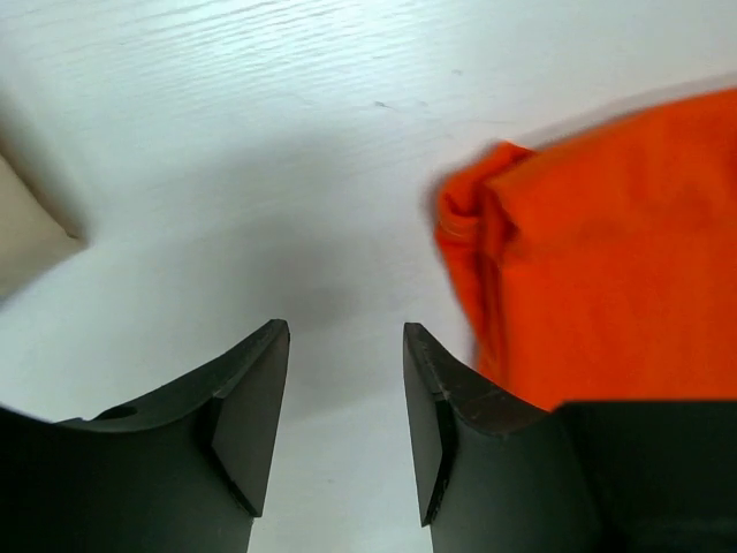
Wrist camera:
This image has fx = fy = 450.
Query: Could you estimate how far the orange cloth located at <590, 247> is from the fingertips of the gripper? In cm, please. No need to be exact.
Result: 15
